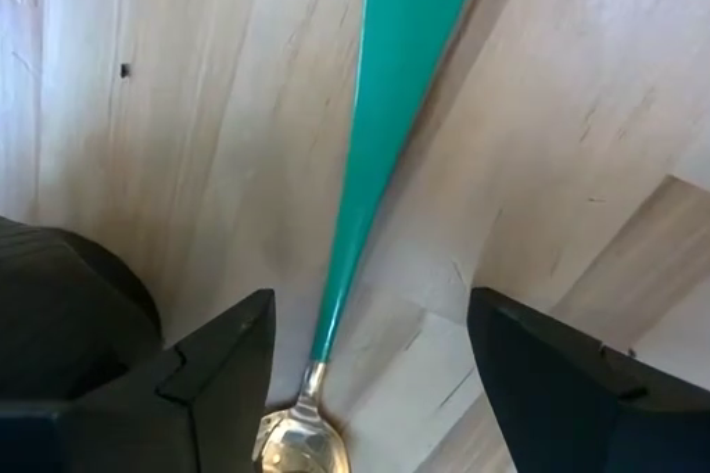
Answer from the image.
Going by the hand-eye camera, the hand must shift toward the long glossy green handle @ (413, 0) up.
